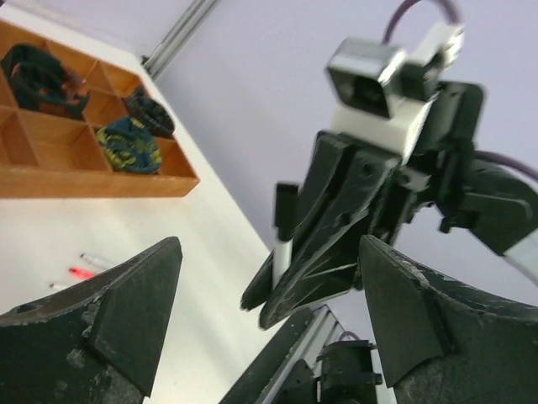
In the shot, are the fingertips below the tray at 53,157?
Yes
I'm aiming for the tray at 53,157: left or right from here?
Left
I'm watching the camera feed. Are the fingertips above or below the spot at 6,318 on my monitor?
Above
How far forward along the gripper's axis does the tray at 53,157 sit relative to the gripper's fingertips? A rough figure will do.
23 cm
